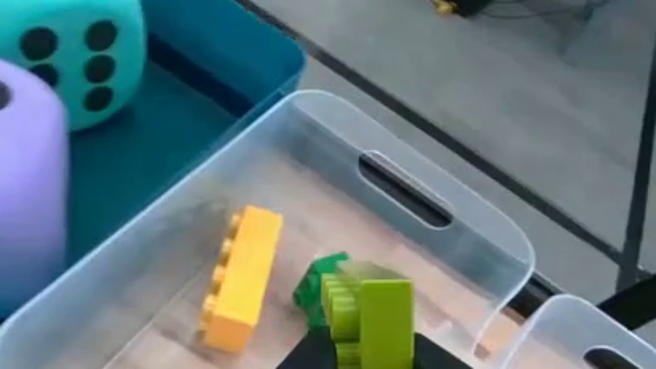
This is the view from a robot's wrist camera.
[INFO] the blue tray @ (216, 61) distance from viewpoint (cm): 32.0
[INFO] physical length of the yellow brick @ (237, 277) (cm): 7.2
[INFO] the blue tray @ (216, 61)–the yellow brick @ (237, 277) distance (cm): 15.8
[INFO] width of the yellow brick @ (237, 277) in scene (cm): 2.5
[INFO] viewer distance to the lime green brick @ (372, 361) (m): 0.091
